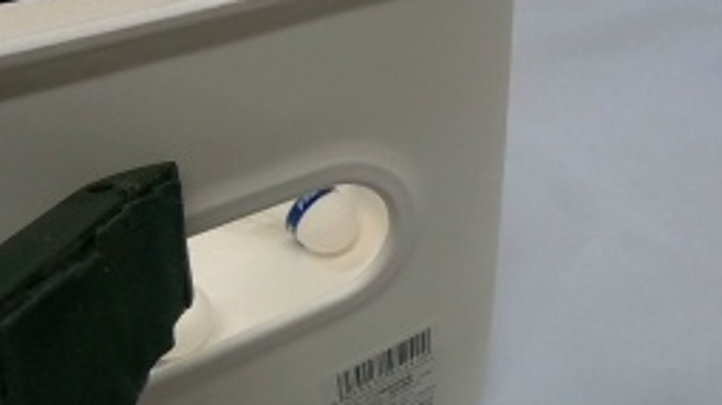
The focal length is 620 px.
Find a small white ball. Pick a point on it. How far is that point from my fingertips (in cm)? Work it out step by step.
Where the fingertips would meet: pixel (483, 208), depth ≈ 11.4 cm
Small white ball: pixel (327, 219), depth ≈ 25.1 cm
Forward = object depth - fingertip depth = 25.1 - 11.4 = 13.7 cm
Right of the fingertips ≈ -5.2 cm
Down from the fingertips ≈ 1.4 cm
Straight-line distance = √(forward² + right² + down²) = √(13.7² + (-5.2)² + 1.4²) = 14.7 cm
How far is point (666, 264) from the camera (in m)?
0.246
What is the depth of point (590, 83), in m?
0.381
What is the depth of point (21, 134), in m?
0.081
